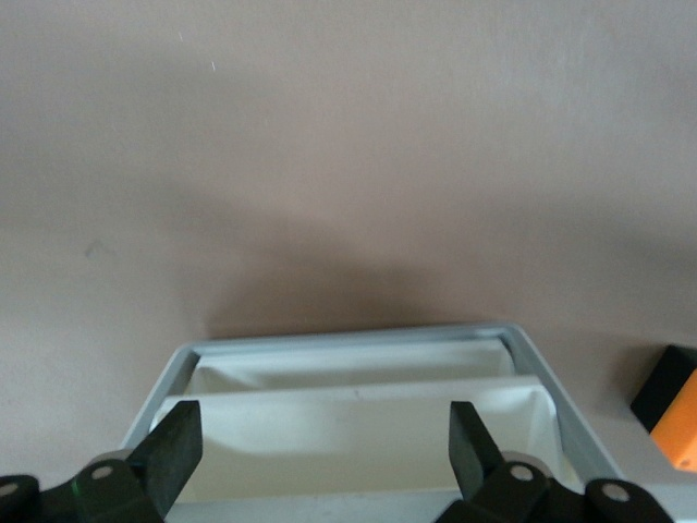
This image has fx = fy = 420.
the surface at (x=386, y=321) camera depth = 35.3 centimeters
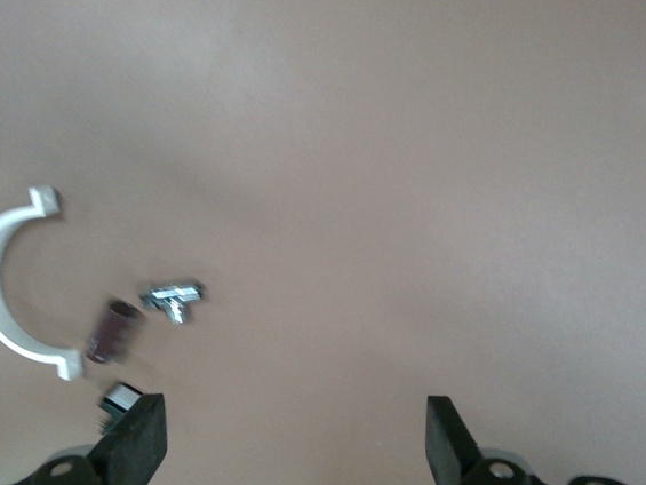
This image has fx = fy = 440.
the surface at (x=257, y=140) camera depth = 43.1 centimeters
